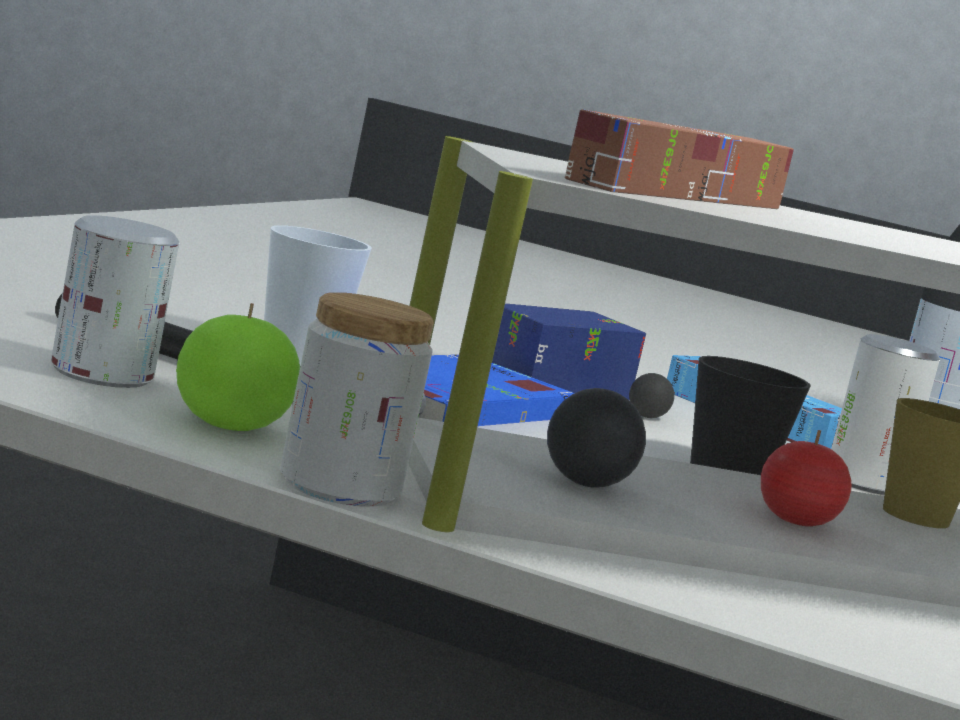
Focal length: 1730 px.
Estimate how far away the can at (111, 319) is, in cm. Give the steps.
Physical size ≈ 11.8 cm
Edge pixels: (100, 384), (129, 220)
Apparent size = sqrt((129 - 100)^2 + (384 - 220)^2) = 167 px
Depth = focal length * physical size / apparent size = 1730 * 11.8 / 167 = 122.2 cm
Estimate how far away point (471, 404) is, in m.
1.035
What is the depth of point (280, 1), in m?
3.730
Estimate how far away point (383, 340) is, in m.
1.041
